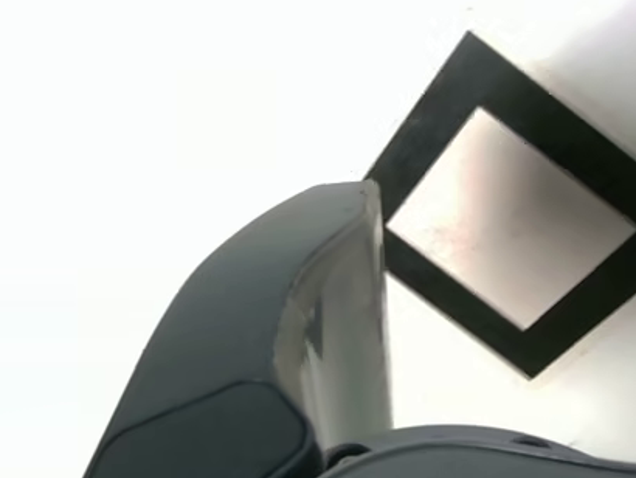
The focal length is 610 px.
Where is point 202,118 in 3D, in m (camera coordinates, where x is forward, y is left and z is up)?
(0.254, 0.047, 0.049)

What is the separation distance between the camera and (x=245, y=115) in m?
0.24

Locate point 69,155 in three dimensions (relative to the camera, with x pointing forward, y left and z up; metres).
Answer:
(0.293, 0.115, 0.039)

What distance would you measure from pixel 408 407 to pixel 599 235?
0.403ft

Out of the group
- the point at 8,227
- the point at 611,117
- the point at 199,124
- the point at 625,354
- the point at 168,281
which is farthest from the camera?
the point at 8,227

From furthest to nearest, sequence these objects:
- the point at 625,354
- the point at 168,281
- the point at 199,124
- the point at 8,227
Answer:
the point at 8,227
the point at 168,281
the point at 199,124
the point at 625,354

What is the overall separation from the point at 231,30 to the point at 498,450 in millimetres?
204

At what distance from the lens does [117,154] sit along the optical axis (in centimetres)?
28.0

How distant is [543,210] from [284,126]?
10.4 centimetres

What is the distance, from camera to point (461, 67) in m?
0.20

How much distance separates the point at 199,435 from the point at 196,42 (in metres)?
0.20

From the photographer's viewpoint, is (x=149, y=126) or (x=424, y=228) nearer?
(x=424, y=228)

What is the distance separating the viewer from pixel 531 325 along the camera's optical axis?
0.778ft

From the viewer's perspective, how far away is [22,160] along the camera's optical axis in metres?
0.31

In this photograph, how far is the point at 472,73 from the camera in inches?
7.97

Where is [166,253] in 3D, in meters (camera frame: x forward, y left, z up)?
(0.298, 0.072, -0.007)

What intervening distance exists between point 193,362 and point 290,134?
0.557ft

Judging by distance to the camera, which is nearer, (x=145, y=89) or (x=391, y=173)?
(x=391, y=173)

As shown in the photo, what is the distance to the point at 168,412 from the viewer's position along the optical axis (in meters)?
0.07

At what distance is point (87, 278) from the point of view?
32.7 cm

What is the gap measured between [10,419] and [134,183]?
237mm

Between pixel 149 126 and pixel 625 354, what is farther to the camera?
pixel 149 126

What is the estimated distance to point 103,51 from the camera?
258 mm
